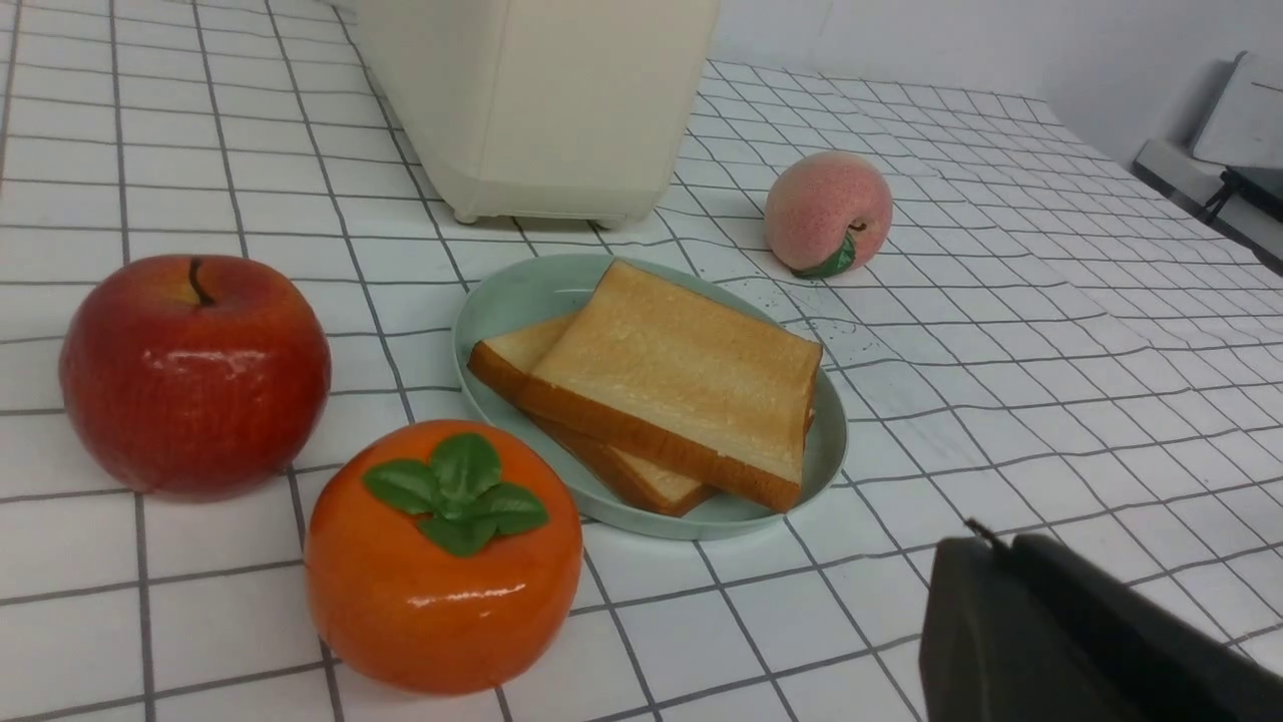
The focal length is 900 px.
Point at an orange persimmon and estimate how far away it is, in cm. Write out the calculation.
Location: (443, 550)
Opposite edges: (309, 523), (576, 590)
Size in the image = √((576 - 309)² + (590 - 523)²) = 275 px
Real size ≈ 7.9 cm
Depth = focal length × real size / size in the image = 900 × 7.9 / 275 = 25.9 cm
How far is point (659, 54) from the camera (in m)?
0.448
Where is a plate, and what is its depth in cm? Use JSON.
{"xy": [541, 289], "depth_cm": 45.2}
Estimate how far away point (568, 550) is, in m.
0.273
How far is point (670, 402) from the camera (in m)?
0.369
